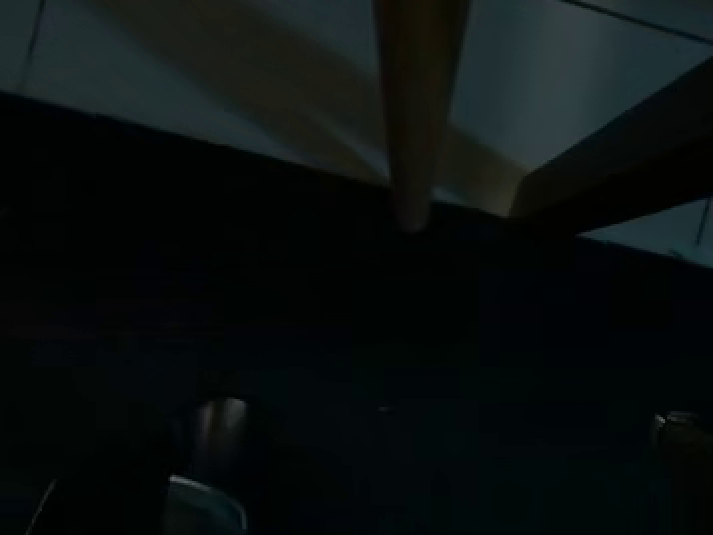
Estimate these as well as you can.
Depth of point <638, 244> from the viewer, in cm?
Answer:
approx. 69.8 cm
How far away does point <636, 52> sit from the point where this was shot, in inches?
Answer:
approx. 28.0 in
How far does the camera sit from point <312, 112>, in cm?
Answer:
approx. 68.6 cm
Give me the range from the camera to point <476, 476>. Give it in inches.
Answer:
approx. 26.6 in
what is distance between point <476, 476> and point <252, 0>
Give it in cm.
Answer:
approx. 44.1 cm
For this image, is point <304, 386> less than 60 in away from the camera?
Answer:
yes
